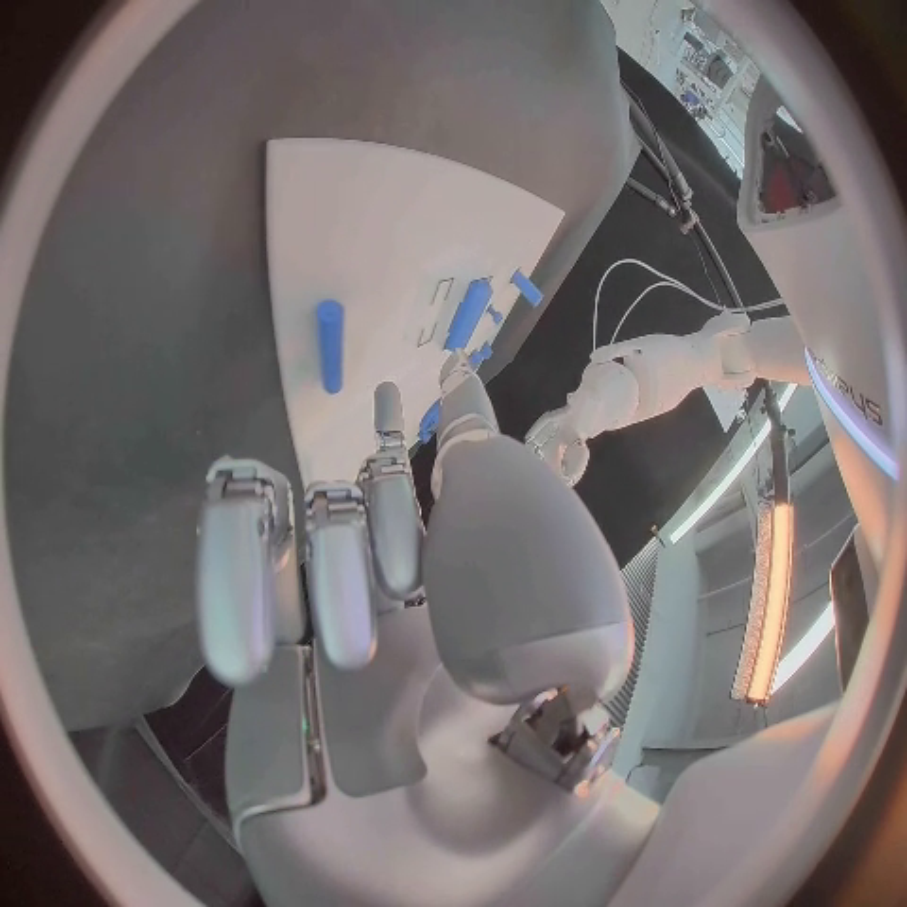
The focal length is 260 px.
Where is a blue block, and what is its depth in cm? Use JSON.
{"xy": [331, 344], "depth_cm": 12.0}
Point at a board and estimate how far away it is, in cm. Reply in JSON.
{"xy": [376, 208], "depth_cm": 10.0}
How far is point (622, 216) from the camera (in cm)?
48.3
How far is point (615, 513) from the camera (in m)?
1.088
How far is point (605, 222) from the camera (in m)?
0.517
